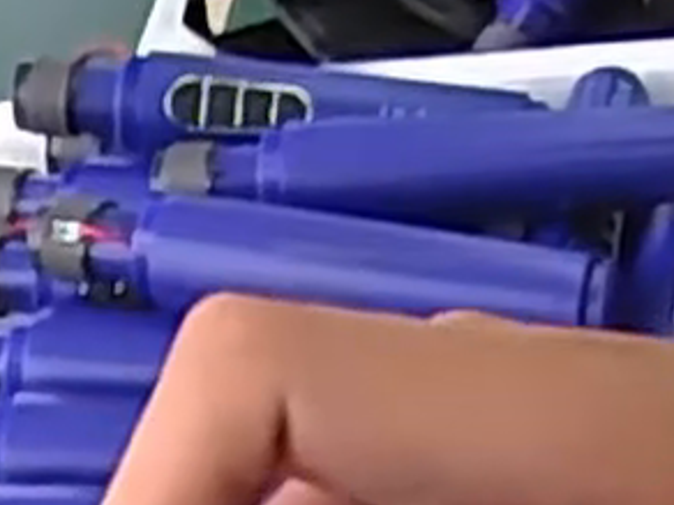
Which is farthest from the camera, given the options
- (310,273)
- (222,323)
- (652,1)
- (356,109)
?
(652,1)

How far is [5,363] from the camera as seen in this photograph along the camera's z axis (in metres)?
0.57

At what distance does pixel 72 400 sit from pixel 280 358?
1.186 ft

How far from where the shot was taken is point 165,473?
0.20 m

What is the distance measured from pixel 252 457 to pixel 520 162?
379 mm

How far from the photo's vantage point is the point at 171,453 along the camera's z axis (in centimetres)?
19.9

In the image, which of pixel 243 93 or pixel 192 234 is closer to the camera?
pixel 192 234

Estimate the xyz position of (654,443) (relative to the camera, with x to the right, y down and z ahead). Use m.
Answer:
(0.038, 0.023, 0.207)

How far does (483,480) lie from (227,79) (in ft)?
1.41

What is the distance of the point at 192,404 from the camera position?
7.85 inches

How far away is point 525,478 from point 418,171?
0.37 metres

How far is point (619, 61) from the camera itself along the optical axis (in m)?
0.68

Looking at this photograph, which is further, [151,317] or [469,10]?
[469,10]

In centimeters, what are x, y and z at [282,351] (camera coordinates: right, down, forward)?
(-0.6, 1.1, 20.1)

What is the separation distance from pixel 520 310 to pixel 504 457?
328 mm

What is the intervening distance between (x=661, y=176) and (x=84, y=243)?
7.45 inches

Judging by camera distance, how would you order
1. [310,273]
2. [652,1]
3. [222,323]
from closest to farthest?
1. [222,323]
2. [310,273]
3. [652,1]

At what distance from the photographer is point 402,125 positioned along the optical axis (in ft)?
1.95

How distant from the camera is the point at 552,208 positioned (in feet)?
1.91

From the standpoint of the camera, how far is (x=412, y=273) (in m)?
0.54

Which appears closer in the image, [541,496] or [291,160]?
[541,496]

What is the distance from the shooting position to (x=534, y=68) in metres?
0.68

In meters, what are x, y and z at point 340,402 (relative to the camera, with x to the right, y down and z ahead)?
(0.000, 0.017, 0.201)
